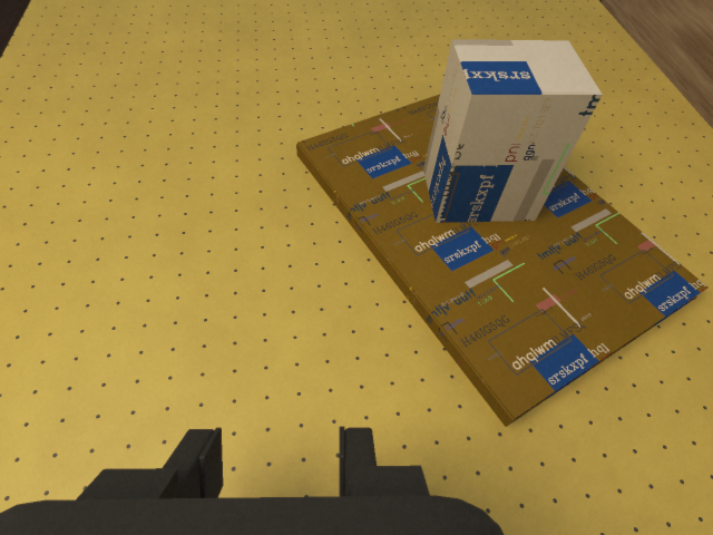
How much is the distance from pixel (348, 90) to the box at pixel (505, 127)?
0.184 m
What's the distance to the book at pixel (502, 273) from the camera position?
0.269 m
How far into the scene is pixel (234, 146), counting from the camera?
0.336 m
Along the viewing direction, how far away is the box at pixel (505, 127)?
0.233 m
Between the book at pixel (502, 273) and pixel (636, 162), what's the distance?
0.167 m
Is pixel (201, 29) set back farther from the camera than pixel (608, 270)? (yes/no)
yes
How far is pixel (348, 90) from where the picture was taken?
0.382 m
